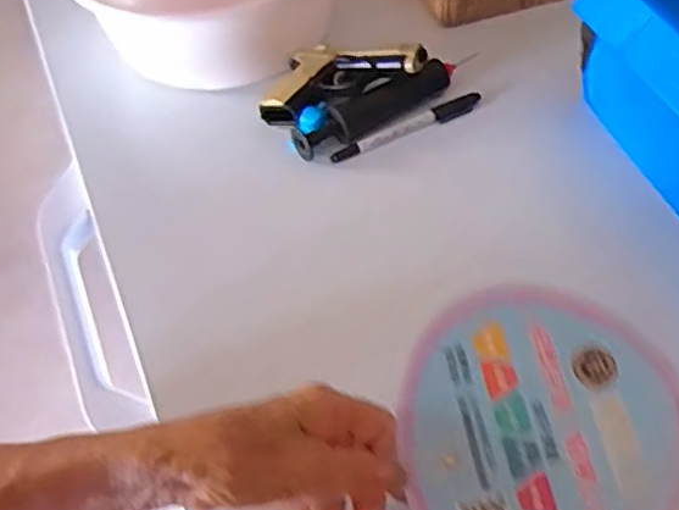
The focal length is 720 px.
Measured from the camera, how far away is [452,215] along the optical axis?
548mm

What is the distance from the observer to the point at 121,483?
34.5cm

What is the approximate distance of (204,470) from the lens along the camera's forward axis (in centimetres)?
32.8

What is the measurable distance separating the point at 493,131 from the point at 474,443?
0.291 meters

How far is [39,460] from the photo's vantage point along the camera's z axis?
34.8 cm

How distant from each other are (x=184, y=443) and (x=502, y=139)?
36.3 cm

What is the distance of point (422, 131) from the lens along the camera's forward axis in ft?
1.891

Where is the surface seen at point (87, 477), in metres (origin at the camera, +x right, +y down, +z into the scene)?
(-0.118, 0.104, 0.344)

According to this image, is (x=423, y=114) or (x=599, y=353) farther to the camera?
(x=423, y=114)

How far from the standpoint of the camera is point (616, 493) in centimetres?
35.5

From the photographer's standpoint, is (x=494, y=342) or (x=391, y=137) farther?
(x=391, y=137)

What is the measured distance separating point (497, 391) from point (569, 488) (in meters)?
0.060

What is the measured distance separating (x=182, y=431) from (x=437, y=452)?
12.9 centimetres

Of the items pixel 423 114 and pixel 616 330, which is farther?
pixel 423 114

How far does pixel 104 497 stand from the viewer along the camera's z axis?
0.346m

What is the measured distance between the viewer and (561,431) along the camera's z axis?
1.220 feet

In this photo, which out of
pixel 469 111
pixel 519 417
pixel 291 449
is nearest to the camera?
pixel 291 449

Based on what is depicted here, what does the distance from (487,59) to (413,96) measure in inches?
3.12

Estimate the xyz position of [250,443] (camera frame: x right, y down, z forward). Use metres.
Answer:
(-0.041, 0.087, 0.335)

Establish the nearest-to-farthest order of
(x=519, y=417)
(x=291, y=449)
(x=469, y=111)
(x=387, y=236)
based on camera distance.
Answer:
1. (x=291, y=449)
2. (x=519, y=417)
3. (x=387, y=236)
4. (x=469, y=111)

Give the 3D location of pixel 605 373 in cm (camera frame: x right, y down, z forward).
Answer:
(14.3, 6.4, 38.2)

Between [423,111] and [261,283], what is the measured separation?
0.197 m

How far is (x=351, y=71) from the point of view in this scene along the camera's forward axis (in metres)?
0.571
